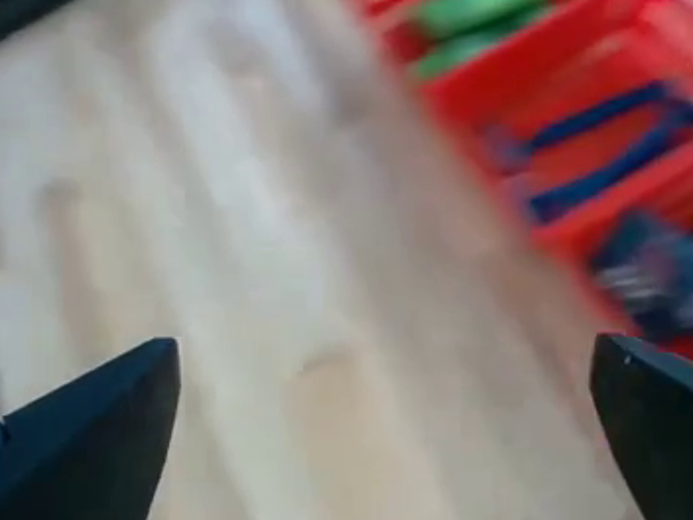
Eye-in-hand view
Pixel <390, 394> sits 36 cm from the camera.
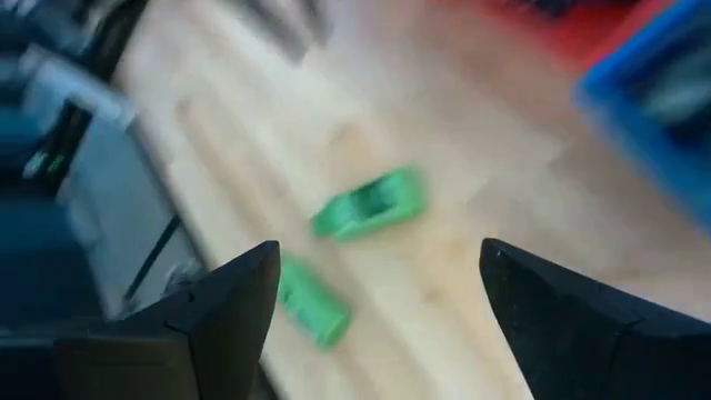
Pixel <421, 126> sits 28 cm from the camera.
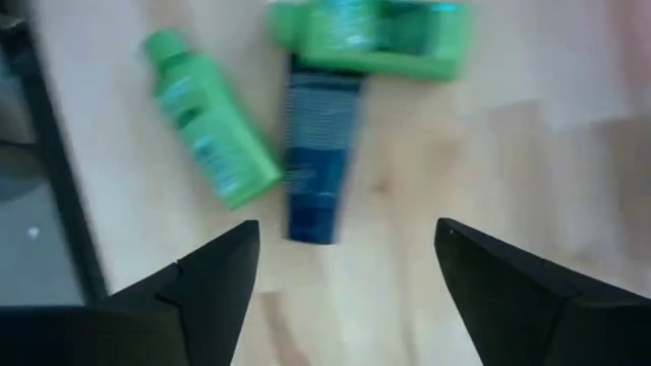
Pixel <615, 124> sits 18 cm from the camera.
